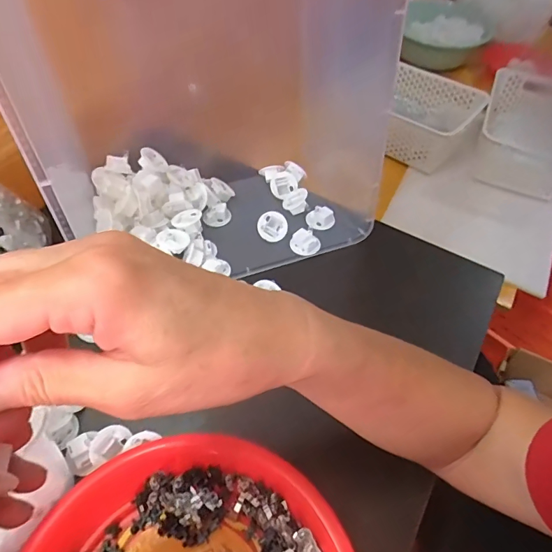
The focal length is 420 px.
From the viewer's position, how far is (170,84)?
0.552 meters

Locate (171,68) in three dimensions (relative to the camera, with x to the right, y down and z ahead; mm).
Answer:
(-133, -265, 539)

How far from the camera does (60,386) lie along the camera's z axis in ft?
0.490

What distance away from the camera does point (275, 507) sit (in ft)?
1.012

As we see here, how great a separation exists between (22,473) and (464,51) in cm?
142.4

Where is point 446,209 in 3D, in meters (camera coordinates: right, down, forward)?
(0.392, -0.152, 0.973)

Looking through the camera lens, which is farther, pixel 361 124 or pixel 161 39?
pixel 161 39

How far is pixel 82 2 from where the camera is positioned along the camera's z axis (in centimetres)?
48.7

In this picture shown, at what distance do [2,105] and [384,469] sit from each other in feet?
1.222

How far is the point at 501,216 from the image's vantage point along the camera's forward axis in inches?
34.32

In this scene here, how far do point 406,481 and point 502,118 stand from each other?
100.1 centimetres

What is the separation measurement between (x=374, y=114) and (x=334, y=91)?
2.59 inches

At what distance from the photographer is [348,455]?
338 mm

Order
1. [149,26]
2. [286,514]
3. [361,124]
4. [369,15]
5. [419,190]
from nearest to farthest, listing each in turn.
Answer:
1. [286,514]
2. [369,15]
3. [361,124]
4. [149,26]
5. [419,190]

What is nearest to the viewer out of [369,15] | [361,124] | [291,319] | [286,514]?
[291,319]

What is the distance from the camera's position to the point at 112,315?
0.138 m

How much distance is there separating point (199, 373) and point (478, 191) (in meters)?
0.917

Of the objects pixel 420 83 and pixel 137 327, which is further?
pixel 420 83

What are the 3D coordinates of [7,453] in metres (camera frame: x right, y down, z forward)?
(-0.108, 0.071, 0.170)

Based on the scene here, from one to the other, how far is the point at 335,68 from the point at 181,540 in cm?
43.8

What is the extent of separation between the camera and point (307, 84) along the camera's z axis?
0.473 meters

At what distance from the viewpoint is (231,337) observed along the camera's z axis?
156 mm

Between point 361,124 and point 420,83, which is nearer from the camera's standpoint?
point 361,124
